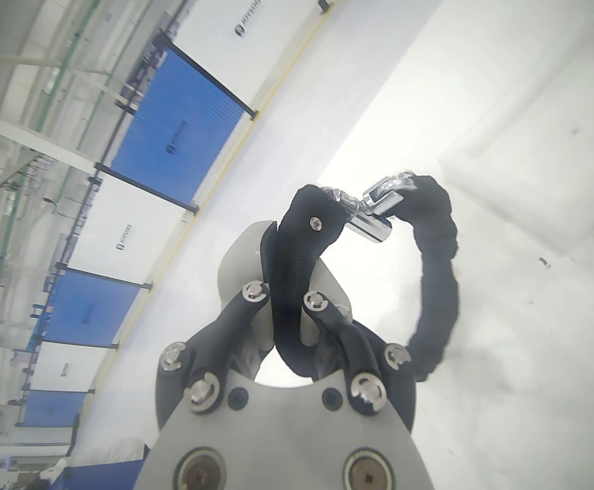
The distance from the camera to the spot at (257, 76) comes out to 2.52m.
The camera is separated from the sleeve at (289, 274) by 0.10m.
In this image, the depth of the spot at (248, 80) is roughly 2.49m.
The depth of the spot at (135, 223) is 2.79m.
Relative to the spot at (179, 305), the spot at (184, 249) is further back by 0.50m.
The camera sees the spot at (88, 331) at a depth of 3.21m.
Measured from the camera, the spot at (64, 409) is 3.07m away.
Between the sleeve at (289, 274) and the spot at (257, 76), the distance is 3.14m.
